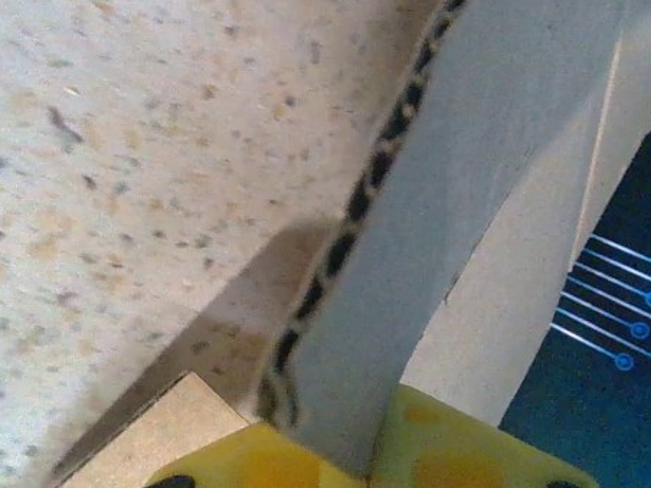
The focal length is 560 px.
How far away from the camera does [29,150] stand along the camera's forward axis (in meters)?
0.073

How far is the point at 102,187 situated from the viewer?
0.276 ft

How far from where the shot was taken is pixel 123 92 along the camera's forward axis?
0.080m

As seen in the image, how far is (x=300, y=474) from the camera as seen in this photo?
7.4 centimetres

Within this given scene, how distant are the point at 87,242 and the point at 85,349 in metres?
0.020

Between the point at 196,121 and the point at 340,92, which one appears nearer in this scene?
the point at 196,121

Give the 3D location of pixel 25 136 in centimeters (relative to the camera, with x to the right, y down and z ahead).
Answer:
(-3.8, -1.4, 7.2)

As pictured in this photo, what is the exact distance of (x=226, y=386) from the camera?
13.6 cm

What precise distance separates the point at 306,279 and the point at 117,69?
0.078 meters

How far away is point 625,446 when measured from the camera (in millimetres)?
547

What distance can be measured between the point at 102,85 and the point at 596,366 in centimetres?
60.8

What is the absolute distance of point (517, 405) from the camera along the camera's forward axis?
0.596 metres

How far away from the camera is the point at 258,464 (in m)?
0.072

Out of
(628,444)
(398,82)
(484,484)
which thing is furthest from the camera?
(628,444)

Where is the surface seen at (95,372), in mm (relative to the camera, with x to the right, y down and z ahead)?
(-39, 22, 100)

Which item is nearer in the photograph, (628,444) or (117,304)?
(117,304)

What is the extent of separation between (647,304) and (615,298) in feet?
0.102

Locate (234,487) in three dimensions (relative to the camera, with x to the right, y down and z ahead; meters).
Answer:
(-0.010, 0.027, 0.065)

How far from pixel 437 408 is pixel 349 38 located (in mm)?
75

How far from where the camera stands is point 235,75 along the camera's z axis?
0.310ft

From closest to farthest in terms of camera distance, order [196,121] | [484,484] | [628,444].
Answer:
[484,484] → [196,121] → [628,444]

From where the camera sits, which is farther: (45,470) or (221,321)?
(221,321)
